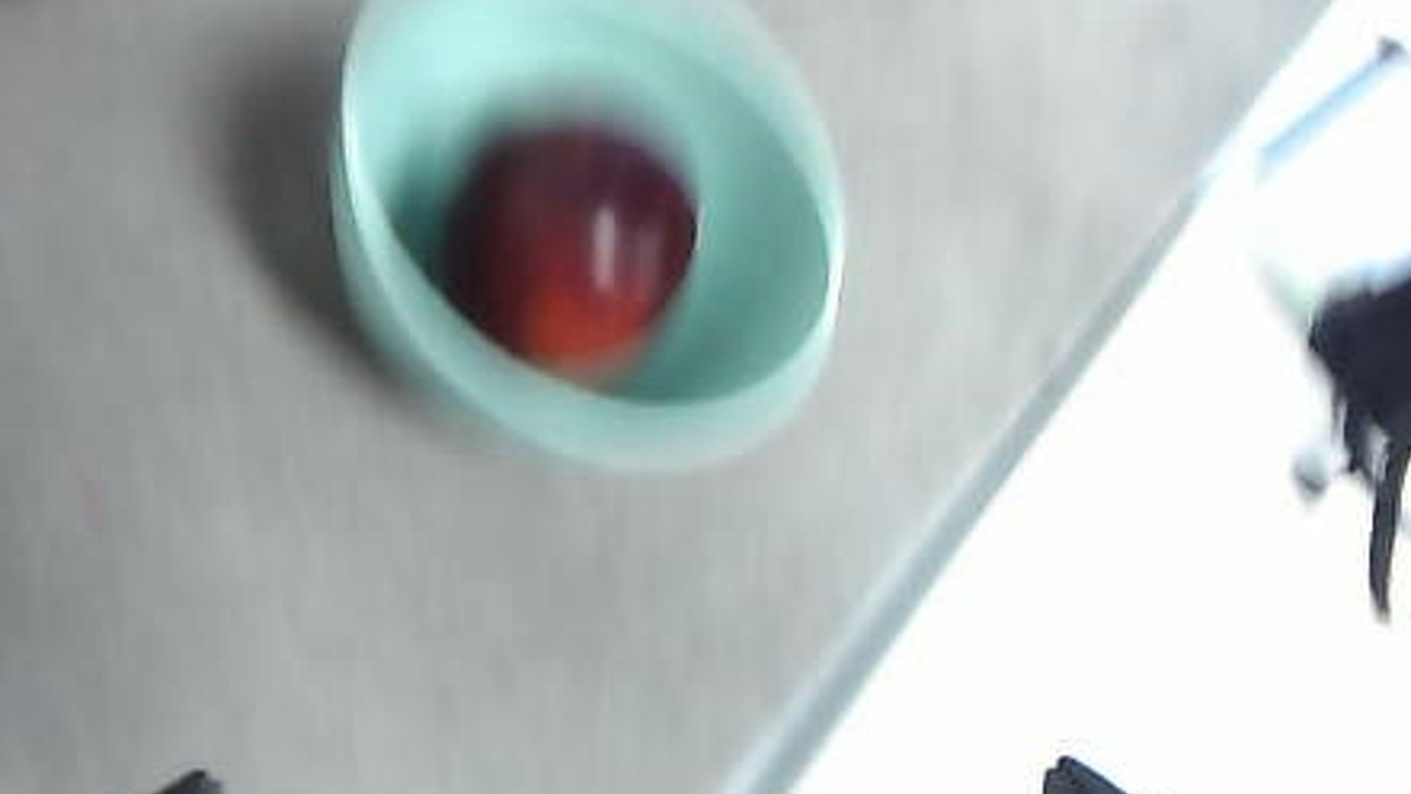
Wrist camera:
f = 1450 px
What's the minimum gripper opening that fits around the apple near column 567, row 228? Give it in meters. Around 0.050 meters
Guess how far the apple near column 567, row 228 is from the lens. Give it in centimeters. Around 30.4 centimeters
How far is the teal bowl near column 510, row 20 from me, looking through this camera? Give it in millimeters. Around 336 millimeters
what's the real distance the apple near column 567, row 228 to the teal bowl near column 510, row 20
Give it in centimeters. Around 6.4 centimeters
